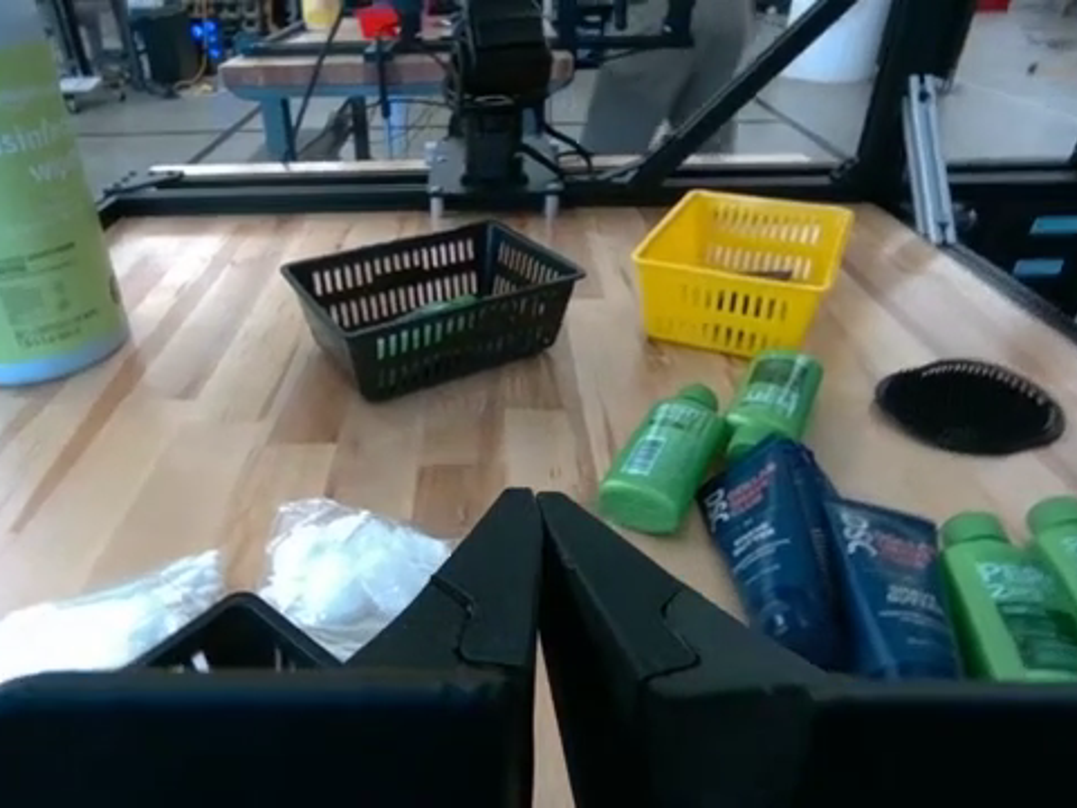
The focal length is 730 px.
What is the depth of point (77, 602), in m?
0.271
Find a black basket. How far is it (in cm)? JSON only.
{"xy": [472, 270], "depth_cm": 50.6}
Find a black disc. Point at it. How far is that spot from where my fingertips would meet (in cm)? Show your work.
Where the fingertips would meet: at (540, 538), depth ≈ 11.0 cm
Black disc: at (959, 402), depth ≈ 39.0 cm
Ahead = object depth − fingertip depth = 39.0 − 11.0 = 28.0 cm
Right of the fingertips ≈ 25.3 cm
Down from the fingertips ≈ -2.3 cm
Straight-line distance = √(ahead² + right² + down²) = √(28.0² + 25.3² + (-2.3)²) = 37.8 cm
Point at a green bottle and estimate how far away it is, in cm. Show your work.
Position in the image: (651, 483)
Edges: (631, 439), (704, 479)
Size in pixels = √((704 − 631)² + (479 − 439)²) = 83 px
Physical size ≈ 3.7 cm
Depth = focal length × physical size / size in pixels = 730 × 3.7 / 83 = 32.5 cm
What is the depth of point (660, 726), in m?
0.056
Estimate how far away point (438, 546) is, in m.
0.291
